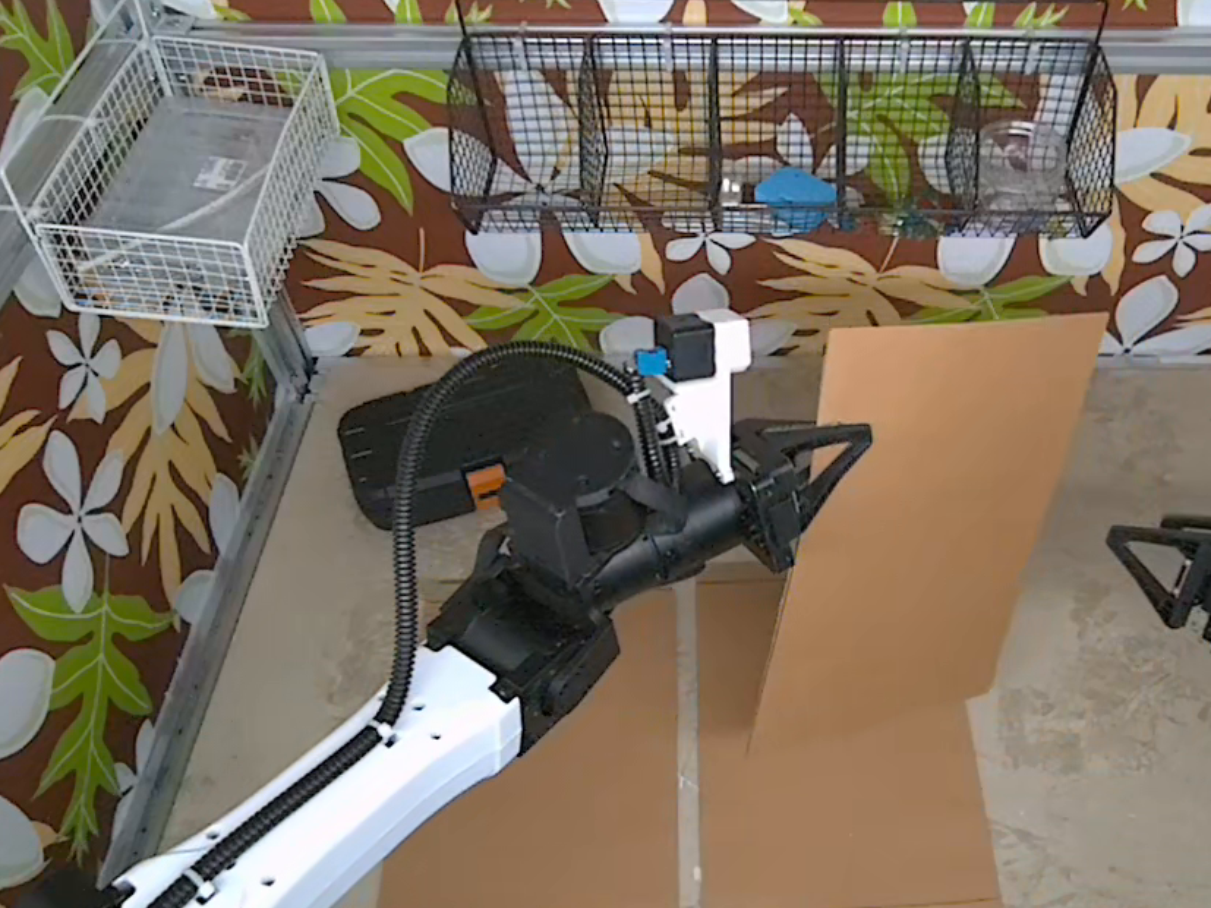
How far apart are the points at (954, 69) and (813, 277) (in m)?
0.30
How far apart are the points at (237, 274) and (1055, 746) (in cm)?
77.0
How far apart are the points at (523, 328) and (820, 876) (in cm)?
70.0
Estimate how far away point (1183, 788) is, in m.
0.94
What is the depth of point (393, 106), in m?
1.02
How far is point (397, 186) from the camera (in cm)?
109.2
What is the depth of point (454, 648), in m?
0.55
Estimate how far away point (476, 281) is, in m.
1.19
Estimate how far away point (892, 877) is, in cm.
87.3
